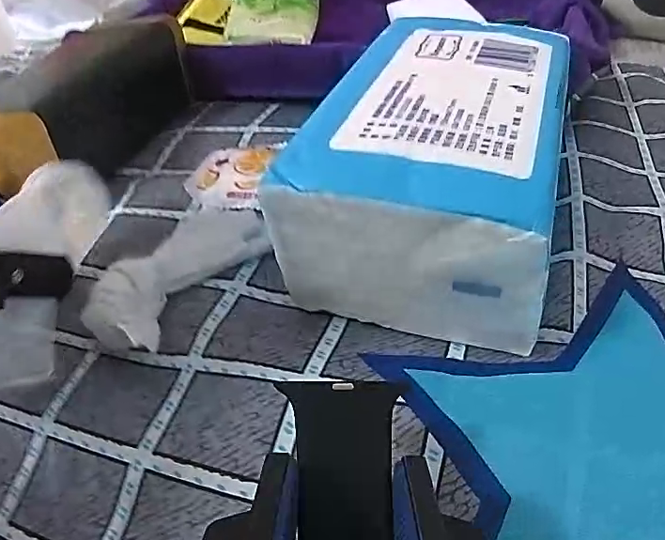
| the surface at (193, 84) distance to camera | 0.343 m |
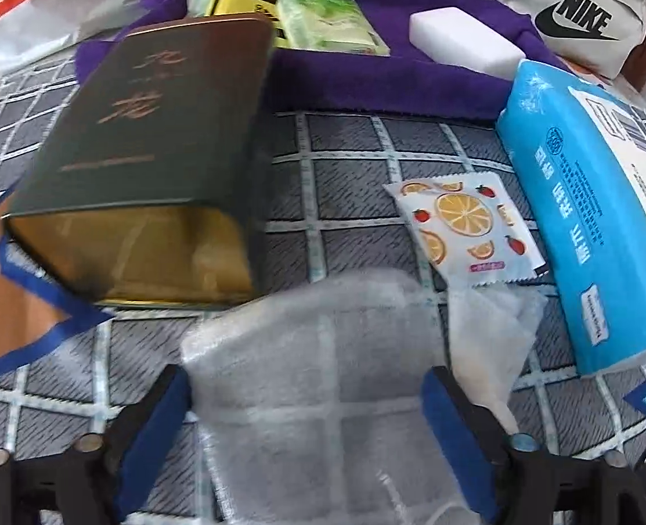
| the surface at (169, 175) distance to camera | 0.079 m |
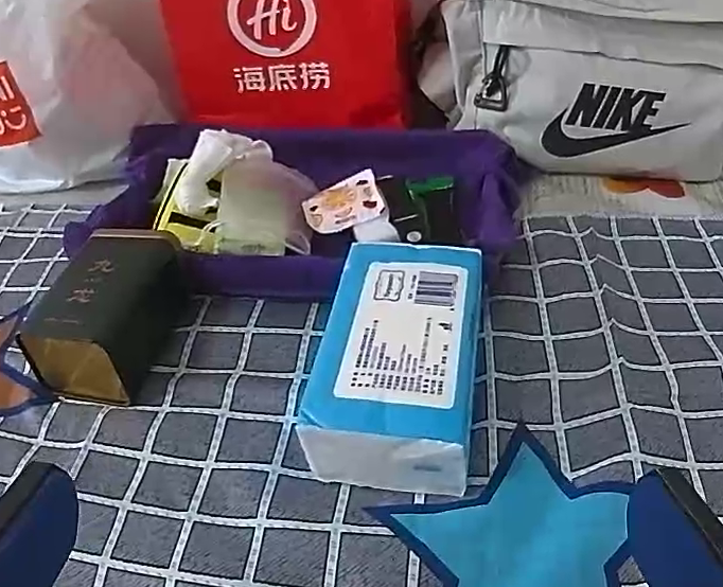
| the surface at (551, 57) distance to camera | 0.547 m |
